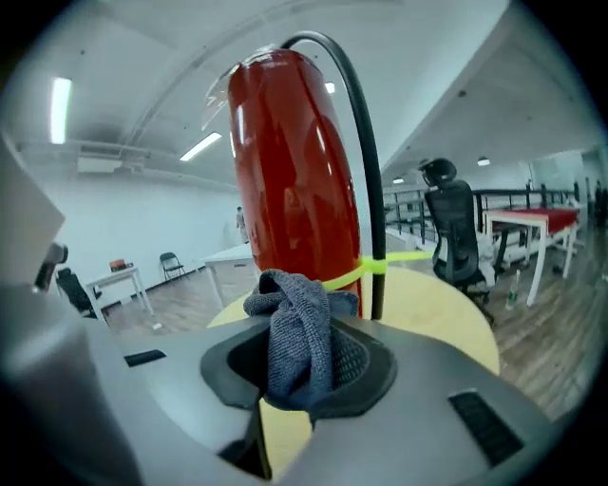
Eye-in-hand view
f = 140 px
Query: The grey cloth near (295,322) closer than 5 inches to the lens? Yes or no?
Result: yes
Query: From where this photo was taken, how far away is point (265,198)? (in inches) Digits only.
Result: 5
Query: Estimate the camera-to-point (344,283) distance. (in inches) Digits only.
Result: 5
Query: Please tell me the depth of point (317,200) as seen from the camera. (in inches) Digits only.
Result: 5
